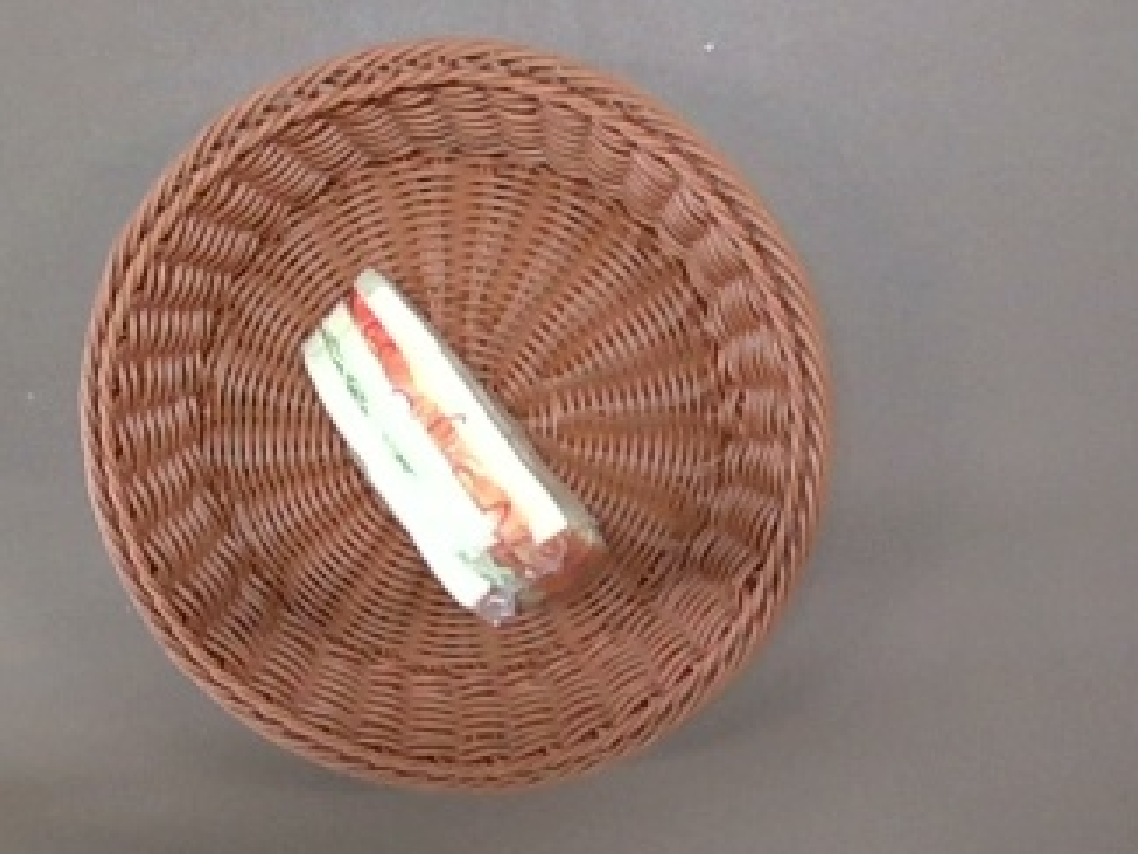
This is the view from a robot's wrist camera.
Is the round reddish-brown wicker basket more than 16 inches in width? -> no
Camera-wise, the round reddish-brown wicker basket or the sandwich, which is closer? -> Closer: the sandwich
